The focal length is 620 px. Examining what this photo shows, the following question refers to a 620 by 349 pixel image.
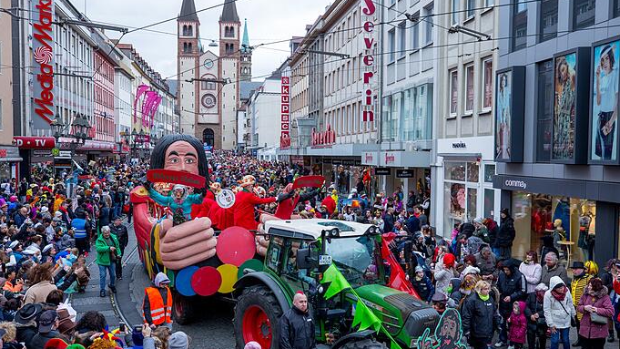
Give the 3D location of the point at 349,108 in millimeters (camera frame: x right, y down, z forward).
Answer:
(2432, -4073, 38790)

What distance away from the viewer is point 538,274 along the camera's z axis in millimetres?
10387

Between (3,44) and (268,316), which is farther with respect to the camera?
(3,44)

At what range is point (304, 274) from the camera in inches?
324

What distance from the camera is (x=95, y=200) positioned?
68.8 feet

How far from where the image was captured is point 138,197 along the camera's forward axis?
13.1m

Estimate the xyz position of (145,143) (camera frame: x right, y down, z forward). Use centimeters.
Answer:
(-1594, -299, 6016)

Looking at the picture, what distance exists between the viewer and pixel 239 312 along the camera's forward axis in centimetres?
882

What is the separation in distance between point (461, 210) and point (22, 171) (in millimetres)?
24429

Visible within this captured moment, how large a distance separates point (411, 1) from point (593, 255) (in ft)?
51.5

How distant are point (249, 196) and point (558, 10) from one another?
903 centimetres

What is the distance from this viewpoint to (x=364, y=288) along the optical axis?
793 cm

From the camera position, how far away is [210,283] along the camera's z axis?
10281 mm

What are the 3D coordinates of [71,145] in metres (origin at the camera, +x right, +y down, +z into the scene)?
(-12.78, -1.56, 33.29)

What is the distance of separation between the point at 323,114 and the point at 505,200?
2984cm

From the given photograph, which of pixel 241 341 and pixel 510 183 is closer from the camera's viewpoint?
pixel 241 341

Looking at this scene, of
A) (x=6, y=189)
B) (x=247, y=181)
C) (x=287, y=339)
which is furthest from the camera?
(x=6, y=189)

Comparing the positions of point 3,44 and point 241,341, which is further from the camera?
point 3,44

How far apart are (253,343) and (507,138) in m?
12.9

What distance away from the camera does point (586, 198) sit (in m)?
13.6

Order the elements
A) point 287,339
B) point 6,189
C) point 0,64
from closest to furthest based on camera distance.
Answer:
point 287,339, point 6,189, point 0,64

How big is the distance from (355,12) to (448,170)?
18.4m

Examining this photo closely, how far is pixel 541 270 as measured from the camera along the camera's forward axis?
10.6m
